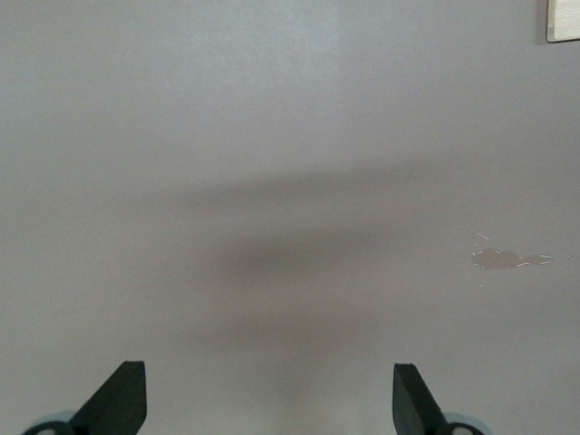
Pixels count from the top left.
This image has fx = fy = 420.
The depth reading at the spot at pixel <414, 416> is twelve centimetres.
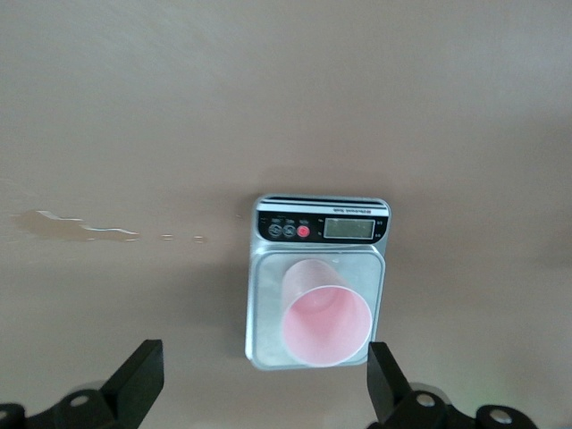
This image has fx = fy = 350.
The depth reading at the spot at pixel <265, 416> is forty-five centimetres.
